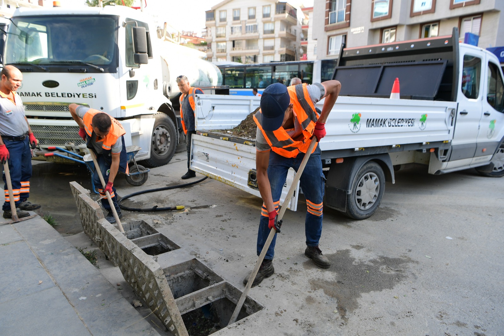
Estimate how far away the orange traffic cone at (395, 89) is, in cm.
541.0
